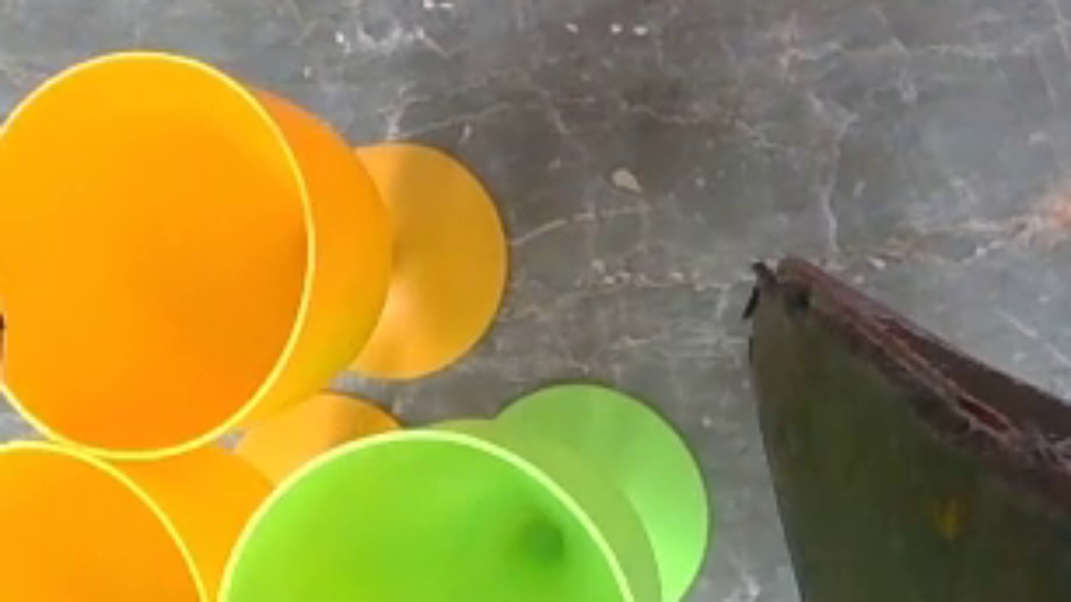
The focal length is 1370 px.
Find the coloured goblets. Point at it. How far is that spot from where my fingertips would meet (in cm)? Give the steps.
Where the fingertips would meet: at (367, 306), depth ≈ 14.9 cm
Coloured goblets: at (369, 306), depth ≈ 31.0 cm
Ahead = object depth - fingertip depth = 31.0 - 14.9 = 16.1 cm
Right of the fingertips ≈ -0.2 cm
Down from the fingertips ≈ 1.8 cm
Distance = √(ahead² + right² + down²) = √(16.1² + (-0.2)² + 1.8²) = 16.2 cm
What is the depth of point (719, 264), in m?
0.403
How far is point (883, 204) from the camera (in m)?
0.389
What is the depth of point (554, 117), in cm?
42.2
